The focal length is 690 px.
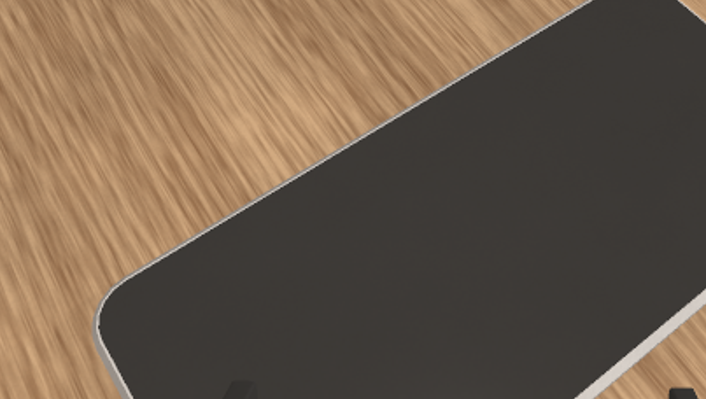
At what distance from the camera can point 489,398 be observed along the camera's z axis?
0.415ft

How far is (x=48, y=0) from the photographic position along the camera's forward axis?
0.653 ft

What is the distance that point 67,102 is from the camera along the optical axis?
0.182 meters

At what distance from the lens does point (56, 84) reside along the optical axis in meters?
0.185

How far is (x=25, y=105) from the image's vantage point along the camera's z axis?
18.3 centimetres

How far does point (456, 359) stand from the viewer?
0.428ft

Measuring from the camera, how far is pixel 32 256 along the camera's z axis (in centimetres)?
16.3

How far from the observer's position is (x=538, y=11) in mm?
179
